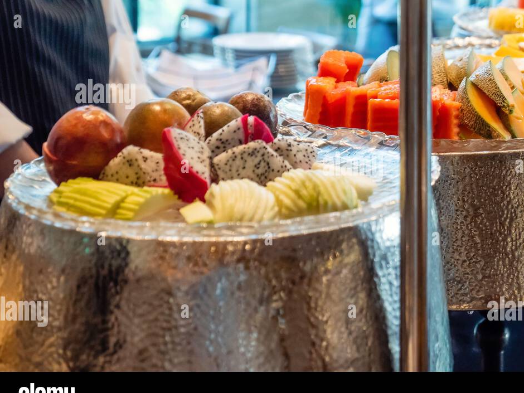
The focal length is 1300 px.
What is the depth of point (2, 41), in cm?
182.0
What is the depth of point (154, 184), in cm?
122.2
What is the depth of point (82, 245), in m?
1.125
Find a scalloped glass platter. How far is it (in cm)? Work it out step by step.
Pixel: (173, 226)
Opposite edges: (11, 206), (399, 174)
Size in the image = sqrt((399 - 11)**2 + (206 - 174)**2) = 389 px
True size ~ 36.1 cm
Distance from the camera = focal length * true size / size in the image = 1300 * 36.1 / 389 = 120.6 cm
